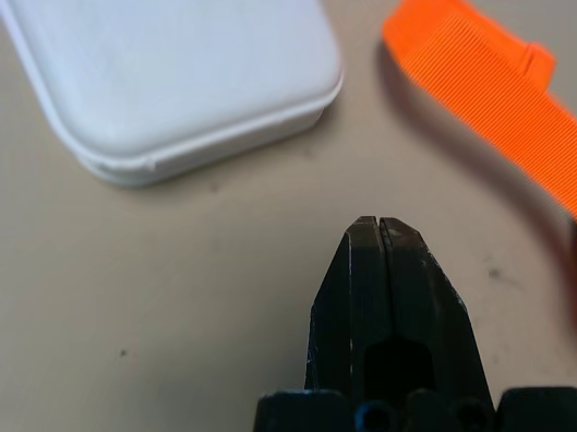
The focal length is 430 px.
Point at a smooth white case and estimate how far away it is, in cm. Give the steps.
Position in the image: (172, 59)
Endpoints: (24, 65), (340, 65)
Span in the image = 340 - 24 = 316 px
Actual span ~ 9.2 cm
Depth = focal length * actual span / span in the image = 430 * 9.2 / 316 = 12.5 cm
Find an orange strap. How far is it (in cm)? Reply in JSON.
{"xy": [449, 49], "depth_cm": 14.8}
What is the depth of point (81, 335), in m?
0.126
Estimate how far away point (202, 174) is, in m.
0.146
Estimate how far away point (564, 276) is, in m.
0.199
